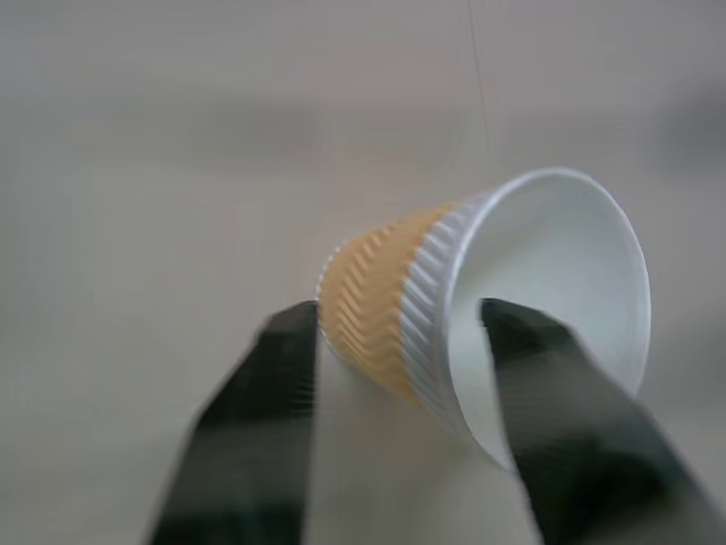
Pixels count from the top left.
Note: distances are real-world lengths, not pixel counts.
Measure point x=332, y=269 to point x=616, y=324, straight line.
Estimated: 95 mm.

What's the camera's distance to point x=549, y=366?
Depth: 72 mm.

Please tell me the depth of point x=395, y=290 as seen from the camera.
Estimated at 110 mm.

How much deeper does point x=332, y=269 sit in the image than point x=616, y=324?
Close to 41 mm.

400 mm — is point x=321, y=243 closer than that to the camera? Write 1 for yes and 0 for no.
1

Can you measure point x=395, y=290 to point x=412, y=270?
approx 8 mm

